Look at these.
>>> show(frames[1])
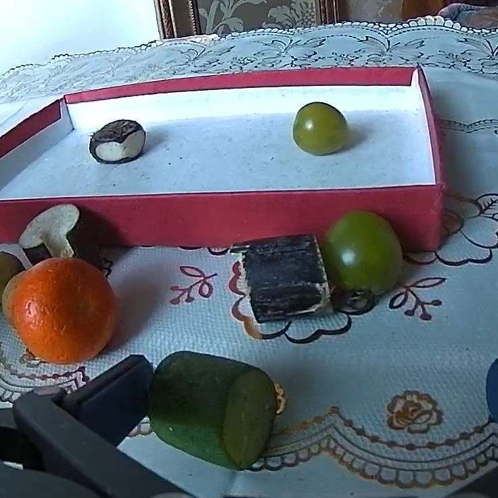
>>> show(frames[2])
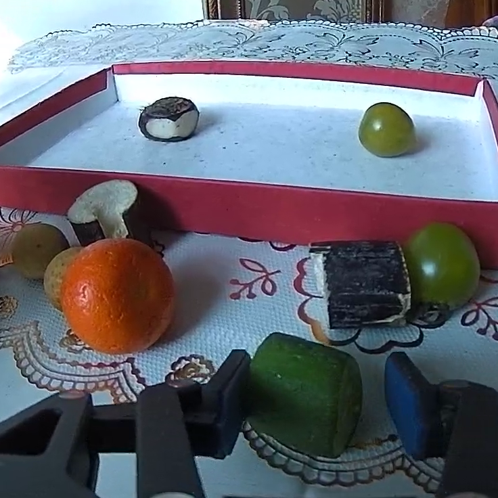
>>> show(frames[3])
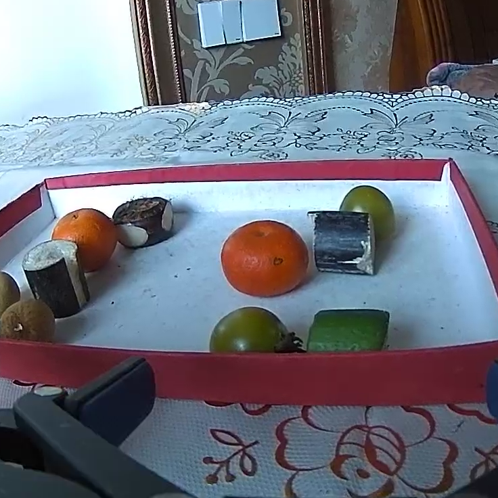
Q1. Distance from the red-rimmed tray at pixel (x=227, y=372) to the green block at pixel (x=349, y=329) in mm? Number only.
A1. 49

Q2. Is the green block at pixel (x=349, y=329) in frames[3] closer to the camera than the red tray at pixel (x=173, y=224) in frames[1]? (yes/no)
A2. yes

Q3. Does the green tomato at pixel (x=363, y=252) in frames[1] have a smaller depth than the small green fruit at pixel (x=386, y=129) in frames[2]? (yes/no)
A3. yes

